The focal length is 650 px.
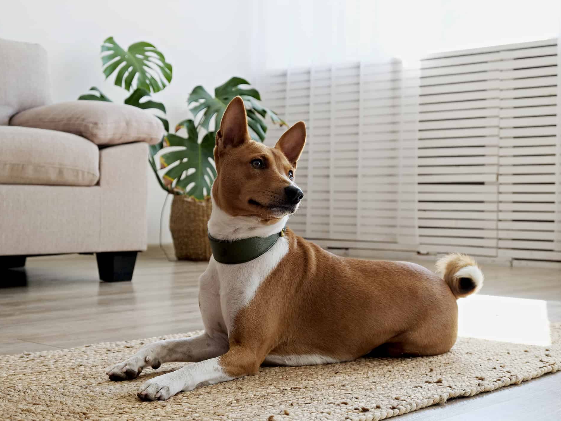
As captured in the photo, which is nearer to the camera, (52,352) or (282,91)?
(52,352)

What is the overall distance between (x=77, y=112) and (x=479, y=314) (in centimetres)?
187

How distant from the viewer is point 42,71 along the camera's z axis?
349 cm

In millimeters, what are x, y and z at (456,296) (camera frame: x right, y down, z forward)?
(461, 226, 1716)

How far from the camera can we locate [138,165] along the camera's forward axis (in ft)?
9.94

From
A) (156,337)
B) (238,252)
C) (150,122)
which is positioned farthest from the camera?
(150,122)

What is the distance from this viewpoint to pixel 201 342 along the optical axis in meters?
1.50

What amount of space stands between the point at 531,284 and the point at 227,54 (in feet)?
10.7

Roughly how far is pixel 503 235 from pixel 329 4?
7.18ft

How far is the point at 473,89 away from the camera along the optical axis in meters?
4.50

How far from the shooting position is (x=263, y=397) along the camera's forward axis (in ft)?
4.06

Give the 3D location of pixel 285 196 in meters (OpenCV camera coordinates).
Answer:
(0.01, -0.03, 1.37)

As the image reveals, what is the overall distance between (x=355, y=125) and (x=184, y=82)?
139 centimetres

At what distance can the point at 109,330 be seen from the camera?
1951 millimetres

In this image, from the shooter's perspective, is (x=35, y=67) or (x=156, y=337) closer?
(x=156, y=337)

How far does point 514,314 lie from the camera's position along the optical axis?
7.64 ft

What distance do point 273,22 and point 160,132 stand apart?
8.61ft

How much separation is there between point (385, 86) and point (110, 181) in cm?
255

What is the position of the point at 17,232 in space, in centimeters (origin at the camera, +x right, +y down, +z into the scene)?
(-106, 9, 263)

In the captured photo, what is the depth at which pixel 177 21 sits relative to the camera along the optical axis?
5.10m

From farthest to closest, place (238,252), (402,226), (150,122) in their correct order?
(402,226), (150,122), (238,252)

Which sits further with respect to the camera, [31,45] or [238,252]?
[31,45]

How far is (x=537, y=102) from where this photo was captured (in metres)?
4.24
